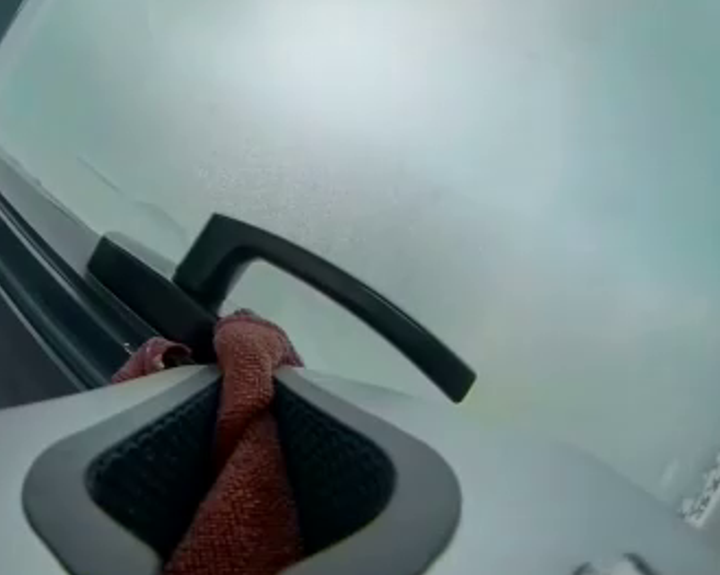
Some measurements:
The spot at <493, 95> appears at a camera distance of 0.16 metres.
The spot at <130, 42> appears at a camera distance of 0.16 metres.
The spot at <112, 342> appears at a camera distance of 0.11 metres.
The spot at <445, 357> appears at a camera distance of 0.12 metres.
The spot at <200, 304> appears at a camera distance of 0.13 metres.
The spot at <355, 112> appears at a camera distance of 0.16 metres.
